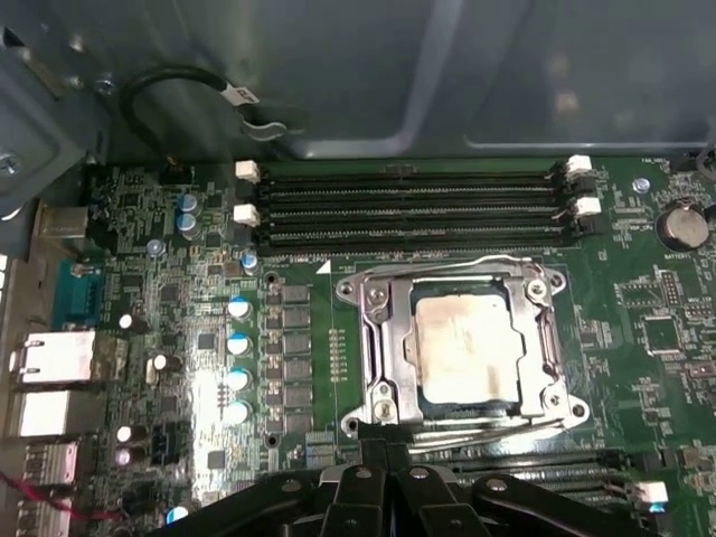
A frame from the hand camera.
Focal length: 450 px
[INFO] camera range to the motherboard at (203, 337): 18 centimetres
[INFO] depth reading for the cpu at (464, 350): 18 centimetres
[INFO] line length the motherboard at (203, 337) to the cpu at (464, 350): 11 centimetres
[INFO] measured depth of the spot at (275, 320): 19 centimetres
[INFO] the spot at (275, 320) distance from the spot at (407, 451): 8 centimetres
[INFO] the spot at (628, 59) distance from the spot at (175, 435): 22 centimetres
